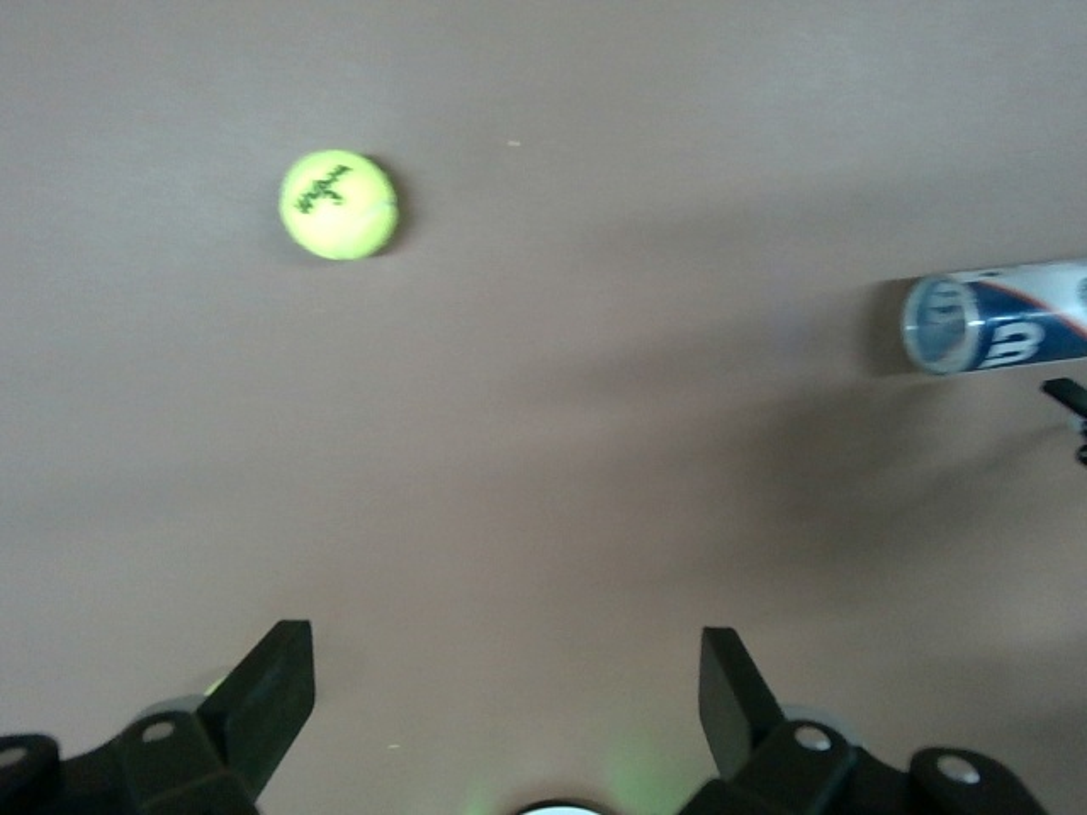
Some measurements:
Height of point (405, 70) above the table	0.0 cm
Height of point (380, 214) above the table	4.8 cm
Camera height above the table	48.7 cm
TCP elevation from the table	35.0 cm
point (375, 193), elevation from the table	4.9 cm
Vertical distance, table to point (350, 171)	5.3 cm
